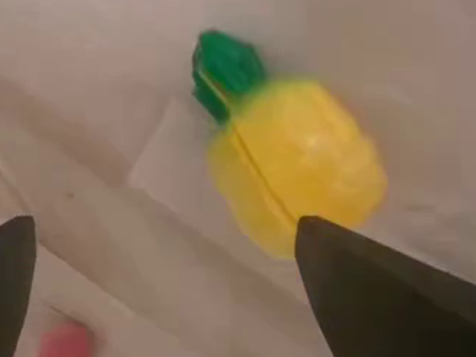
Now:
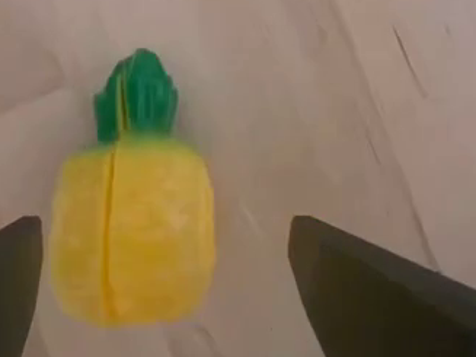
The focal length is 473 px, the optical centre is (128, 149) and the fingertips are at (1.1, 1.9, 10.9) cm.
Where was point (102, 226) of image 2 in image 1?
[261, 182]
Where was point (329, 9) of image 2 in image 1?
out of view
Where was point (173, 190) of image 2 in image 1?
[295, 120]
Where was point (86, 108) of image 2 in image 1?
[194, 106]
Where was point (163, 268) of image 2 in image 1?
[333, 185]
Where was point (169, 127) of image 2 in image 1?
[261, 74]
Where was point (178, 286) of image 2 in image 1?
[356, 190]
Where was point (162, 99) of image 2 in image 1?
[241, 59]
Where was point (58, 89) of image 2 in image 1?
[168, 106]
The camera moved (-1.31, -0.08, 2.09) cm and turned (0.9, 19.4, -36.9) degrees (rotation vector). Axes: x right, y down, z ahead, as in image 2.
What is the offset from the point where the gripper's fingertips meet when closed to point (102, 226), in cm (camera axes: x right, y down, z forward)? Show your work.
Match in image 1: (261, 182)
Lens distortion: small
Without the rotation = (261, 182) rotated by (-0.9, -19.4, 36.9) degrees = (61, 210)
Disparity in x = 61 − 102 = -41 px
Pixels from centre = 61 − 128 = -67 px
Depth = (focal length × move right − pixels from centre × move ahead) ÷ disparity = (473 × (-1.31) − (-67) × 2.09) ÷ (-41) = (-619.63 − (-140.03)) ÷ (-41) = -479.6 ÷ (-41) = 11.7 cm
Right of the camera = (x − centre x) × depth ÷ focal length = (102 − 128) × 11.7 ÷ 473 = -0.6 cm
Down from the camera = (y − centre y) × depth ÷ focal length = (226 − 149) × 11.7 ÷ 473 = 1.9 cm
From the fingertips = (right, down, depth) − fingertips = (-0.6, 1.9, 11.7) − (1.1, 1.9, 10.9) = (-1.7, 0.0, 0.8) cm
Between the fingers? maybe
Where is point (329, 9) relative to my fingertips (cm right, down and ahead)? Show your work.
Match in image 1: out of view, so can't triangulate
Depth by eye ≈ 15.3 cm
Right of the camera = (x − centre x) × depth ÷ focal length = (329 − 128) × 15.3 ÷ 473 = 6.5 cm
Down from the camera = (y − centre y) × depth ÷ focal length = (9 − 149) × 15.3 ÷ 473 = -4.5 cm
From the fingertips = (right, down, depth) − fingertips = (6.5, -4.5, 15.3) − (1.1, 1.9, 10.9) = (5.4, -6.4, 4.4) cm
Between the fingers? no
